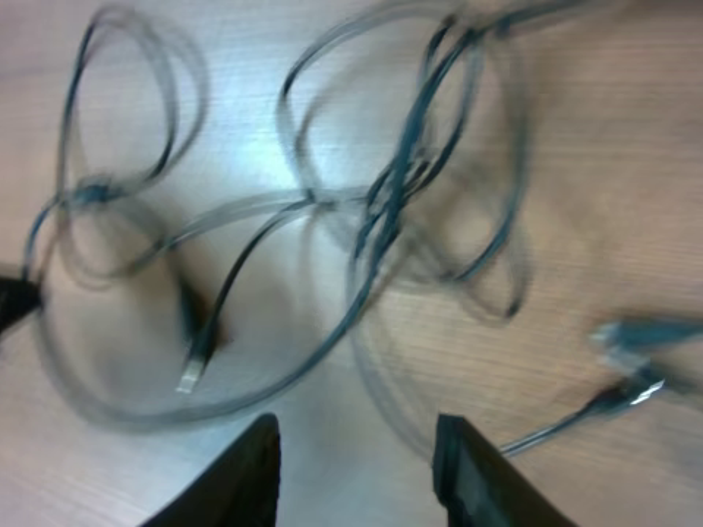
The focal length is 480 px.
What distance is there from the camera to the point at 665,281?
0.594 ft

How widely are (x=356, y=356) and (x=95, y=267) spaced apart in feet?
0.594

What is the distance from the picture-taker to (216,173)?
260 millimetres

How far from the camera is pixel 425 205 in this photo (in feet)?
0.709

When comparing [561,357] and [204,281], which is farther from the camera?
[204,281]

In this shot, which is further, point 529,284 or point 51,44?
point 51,44

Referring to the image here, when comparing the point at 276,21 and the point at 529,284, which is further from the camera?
the point at 276,21

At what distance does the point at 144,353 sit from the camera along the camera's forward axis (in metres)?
0.291

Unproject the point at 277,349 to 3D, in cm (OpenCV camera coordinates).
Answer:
(-3.9, 4.5, 25.4)

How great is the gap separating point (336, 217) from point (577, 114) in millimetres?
115

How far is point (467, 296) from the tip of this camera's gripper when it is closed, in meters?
0.129

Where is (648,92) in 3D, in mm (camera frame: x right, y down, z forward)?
(114, -66, 178)

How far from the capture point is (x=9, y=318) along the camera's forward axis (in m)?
0.191

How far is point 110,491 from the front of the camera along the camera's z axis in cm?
31.3

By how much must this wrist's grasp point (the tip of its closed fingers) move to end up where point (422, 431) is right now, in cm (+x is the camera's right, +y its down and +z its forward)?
(3.2, 4.5, 13.0)

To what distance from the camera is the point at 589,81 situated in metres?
0.186

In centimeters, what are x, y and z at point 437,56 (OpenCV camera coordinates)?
(3.8, -9.2, 20.9)

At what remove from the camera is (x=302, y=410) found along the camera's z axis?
0.250m

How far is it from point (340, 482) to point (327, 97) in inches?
7.66

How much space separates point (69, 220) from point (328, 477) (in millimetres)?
227

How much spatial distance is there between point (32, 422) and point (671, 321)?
39.4cm

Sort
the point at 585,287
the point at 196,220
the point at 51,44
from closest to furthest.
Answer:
the point at 585,287 < the point at 196,220 < the point at 51,44

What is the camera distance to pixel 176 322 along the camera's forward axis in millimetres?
279

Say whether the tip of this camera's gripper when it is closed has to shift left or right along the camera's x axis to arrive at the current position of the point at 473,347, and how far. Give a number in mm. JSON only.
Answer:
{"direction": "right", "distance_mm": 53}

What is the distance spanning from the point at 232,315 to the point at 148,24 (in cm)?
17.2

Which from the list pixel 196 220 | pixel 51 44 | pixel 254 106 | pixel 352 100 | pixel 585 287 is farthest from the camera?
pixel 51 44

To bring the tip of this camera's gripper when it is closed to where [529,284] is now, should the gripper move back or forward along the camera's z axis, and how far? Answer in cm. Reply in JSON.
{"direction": "forward", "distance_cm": 10.6}
